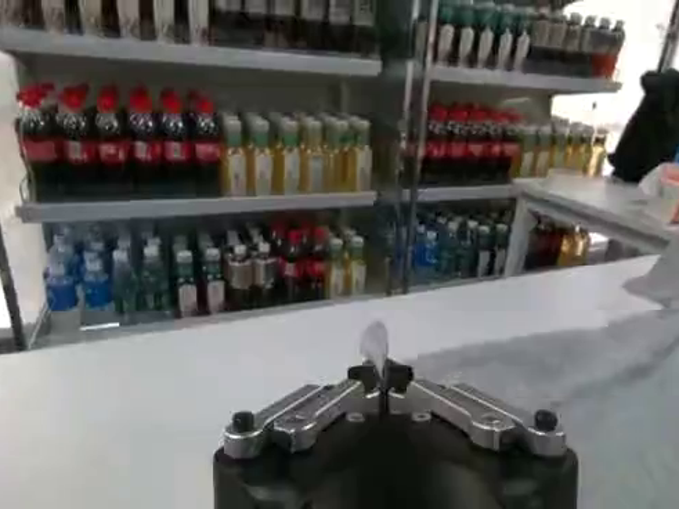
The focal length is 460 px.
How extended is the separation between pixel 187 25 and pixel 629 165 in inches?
53.83

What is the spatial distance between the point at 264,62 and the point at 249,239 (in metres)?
0.482

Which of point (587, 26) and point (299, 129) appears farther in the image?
point (587, 26)

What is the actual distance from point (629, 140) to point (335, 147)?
95.9 cm

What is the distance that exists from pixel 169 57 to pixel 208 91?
1.177ft

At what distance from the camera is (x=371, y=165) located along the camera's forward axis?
1325 mm

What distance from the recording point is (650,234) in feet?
3.226

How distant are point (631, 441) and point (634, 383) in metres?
0.084

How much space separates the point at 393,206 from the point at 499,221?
0.550 metres

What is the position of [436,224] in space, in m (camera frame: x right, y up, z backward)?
(0.331, 0.101, -1.551)

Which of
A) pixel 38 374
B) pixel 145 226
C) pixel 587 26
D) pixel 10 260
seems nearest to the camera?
pixel 38 374

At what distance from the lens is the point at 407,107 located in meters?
1.185

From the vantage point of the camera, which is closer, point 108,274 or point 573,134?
point 108,274

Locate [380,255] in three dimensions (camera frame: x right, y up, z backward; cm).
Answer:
(12.9, -0.2, -140.0)

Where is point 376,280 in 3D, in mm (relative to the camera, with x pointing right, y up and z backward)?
(118, -80, -1426)

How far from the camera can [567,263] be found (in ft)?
5.806

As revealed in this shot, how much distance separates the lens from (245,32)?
115.3cm

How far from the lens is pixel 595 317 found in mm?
528

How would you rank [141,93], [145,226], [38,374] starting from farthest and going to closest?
[145,226]
[141,93]
[38,374]

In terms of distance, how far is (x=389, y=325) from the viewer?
1.590 ft

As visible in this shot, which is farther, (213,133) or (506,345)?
(213,133)

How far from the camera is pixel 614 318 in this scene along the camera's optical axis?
530 mm

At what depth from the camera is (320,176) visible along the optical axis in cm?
127.4
